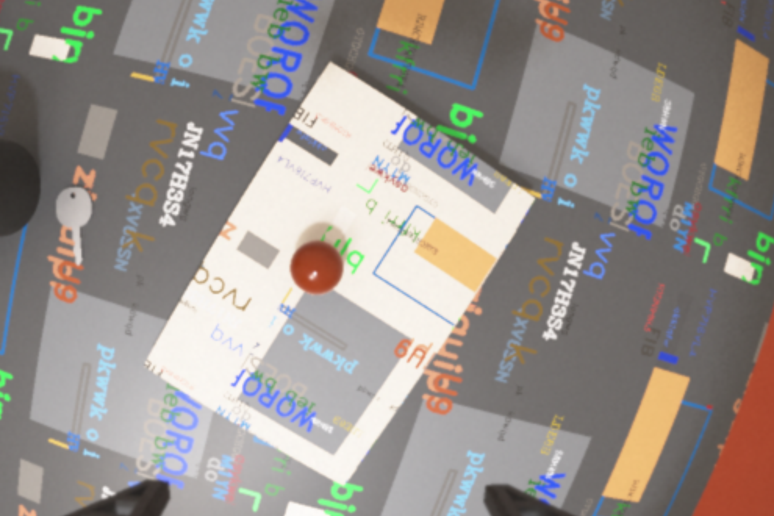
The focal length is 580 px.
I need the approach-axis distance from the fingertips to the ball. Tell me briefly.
The ball is 20.4 cm ahead.
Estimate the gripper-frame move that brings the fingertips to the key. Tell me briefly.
To get to the key: 16.8 cm left, 5.5 cm up and 25.0 cm forward.
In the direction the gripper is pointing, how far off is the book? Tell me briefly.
Around 23.5 cm forward.
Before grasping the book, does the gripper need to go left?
no
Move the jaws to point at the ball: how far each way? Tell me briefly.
Adjust 0.7 cm left and 2.4 cm up.
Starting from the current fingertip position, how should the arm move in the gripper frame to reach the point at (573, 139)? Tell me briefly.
Looks like 16.2 cm right, 10.5 cm up and 25.6 cm forward.
